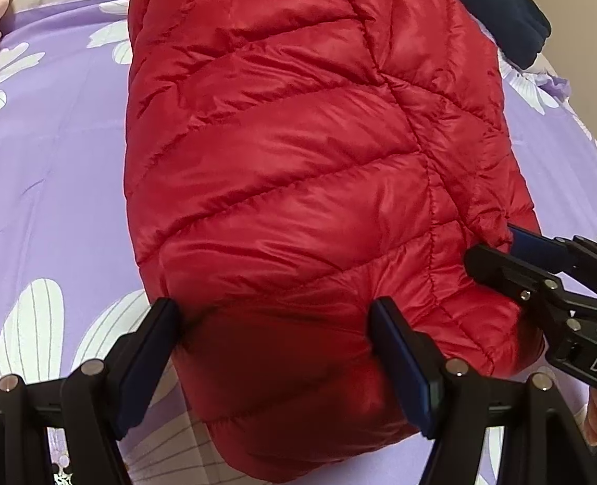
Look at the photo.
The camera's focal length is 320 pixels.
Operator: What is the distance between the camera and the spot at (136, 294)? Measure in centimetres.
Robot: Around 16 centimetres.
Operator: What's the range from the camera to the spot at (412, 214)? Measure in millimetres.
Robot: Approximately 121 millimetres.
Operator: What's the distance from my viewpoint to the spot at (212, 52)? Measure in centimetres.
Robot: I'd say 11 centimetres.
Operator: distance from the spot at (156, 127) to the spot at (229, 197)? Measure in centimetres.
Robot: It's about 5 centimetres.
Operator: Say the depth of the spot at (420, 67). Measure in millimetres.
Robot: Roughly 120 millimetres from the viewpoint.
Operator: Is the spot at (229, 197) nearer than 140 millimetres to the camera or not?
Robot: Yes
